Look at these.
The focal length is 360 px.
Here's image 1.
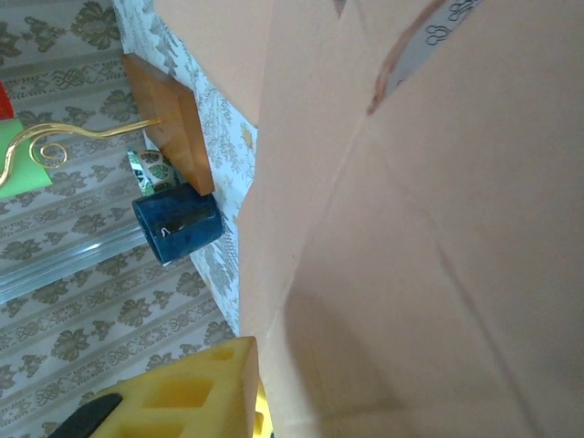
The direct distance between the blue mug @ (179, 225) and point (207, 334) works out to 46.9 centimetres.
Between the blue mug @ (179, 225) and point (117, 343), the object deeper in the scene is point (117, 343).
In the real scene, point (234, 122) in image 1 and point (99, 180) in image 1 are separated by 53.6 centimetres, point to point.
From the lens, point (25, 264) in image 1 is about 76.8 centimetres away.
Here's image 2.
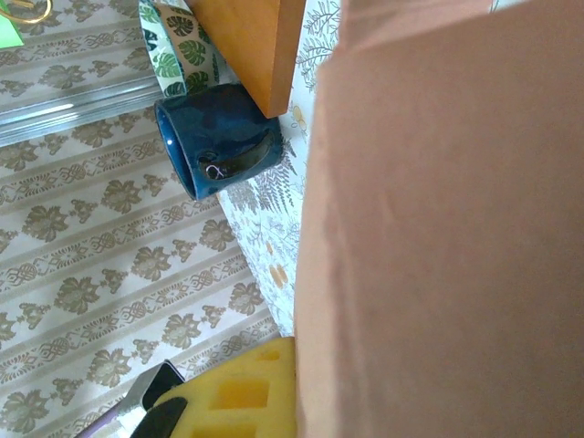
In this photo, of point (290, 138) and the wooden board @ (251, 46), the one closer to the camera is the wooden board @ (251, 46).
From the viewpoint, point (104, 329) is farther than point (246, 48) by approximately 37.3 centimetres.
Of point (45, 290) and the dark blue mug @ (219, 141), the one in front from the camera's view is the dark blue mug @ (219, 141).
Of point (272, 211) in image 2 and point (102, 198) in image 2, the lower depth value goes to point (272, 211) in image 2.
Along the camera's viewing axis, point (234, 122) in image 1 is 30.1 centimetres out.
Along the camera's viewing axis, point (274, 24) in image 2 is 21.5 centimetres out.
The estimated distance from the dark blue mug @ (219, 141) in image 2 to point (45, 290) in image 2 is 54.3 centimetres.
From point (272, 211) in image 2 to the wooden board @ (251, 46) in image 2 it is 19.8 centimetres.
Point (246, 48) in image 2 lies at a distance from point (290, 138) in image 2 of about 7.5 centimetres.
